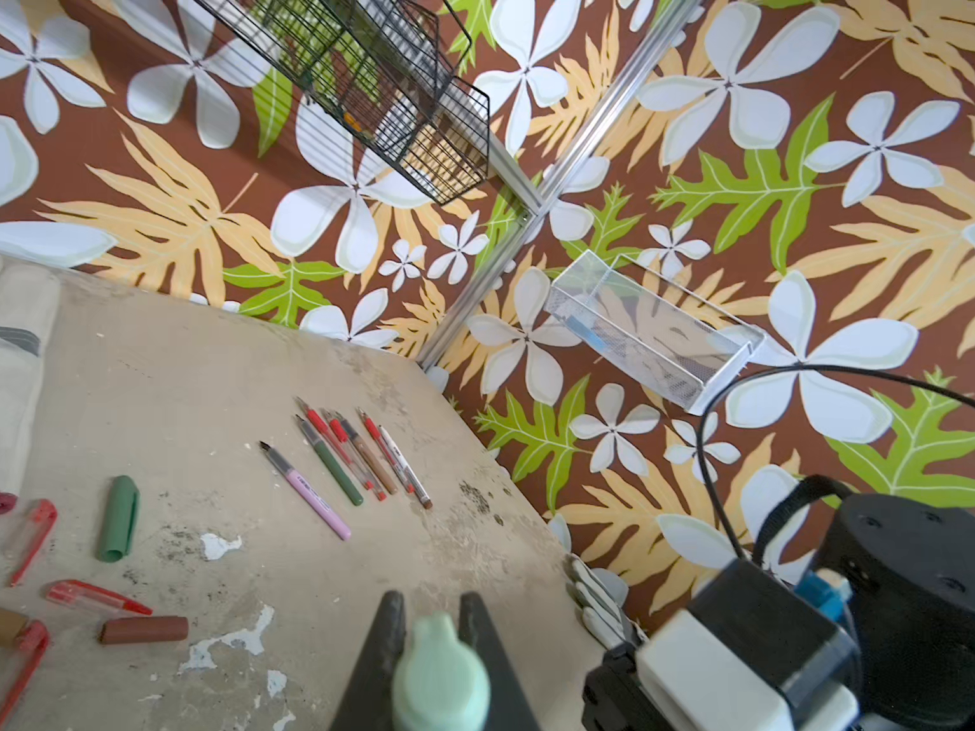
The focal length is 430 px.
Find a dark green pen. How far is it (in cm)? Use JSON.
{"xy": [334, 465], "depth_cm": 45.9}
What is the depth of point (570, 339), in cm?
80.6
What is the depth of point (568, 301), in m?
0.698
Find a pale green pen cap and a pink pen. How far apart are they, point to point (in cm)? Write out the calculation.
Pale green pen cap: pixel (439, 687), depth ≈ 5.6 cm
Pink pen: pixel (315, 499), depth ≈ 40.2 cm
Difference across the image ≈ 12.9 cm
Depth difference = 40.2 - 5.6 = 34.6 cm
Total distance = √(difference across the image² + depth difference²) = √(12.9² + 34.6²) = 36.9 cm
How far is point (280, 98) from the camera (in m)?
0.487
